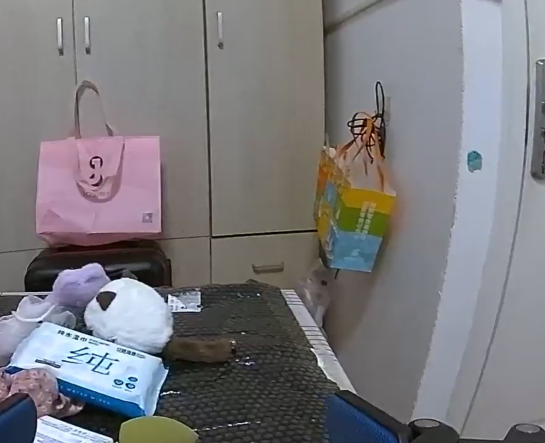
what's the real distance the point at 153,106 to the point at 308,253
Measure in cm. Best guess: 63 cm.
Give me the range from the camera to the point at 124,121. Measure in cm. It's 117 cm away.
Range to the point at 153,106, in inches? About 47 in from the camera.
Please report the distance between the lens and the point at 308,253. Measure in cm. 144 cm, roughly.
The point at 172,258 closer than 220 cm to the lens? Yes
